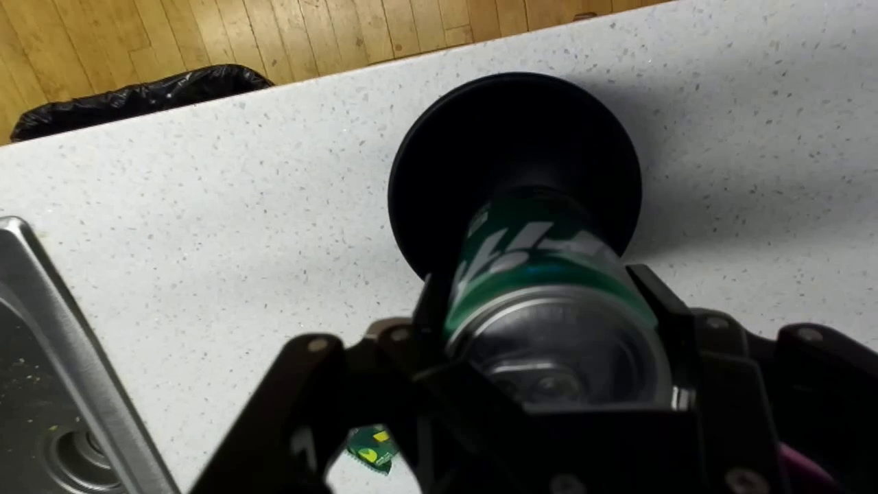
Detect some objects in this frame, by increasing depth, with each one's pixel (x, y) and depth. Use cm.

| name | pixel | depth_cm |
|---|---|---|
| black bowl | [487, 136] | 26.1 |
| stainless steel sink | [68, 425] | 57.3 |
| black trash bag | [212, 82] | 65.5 |

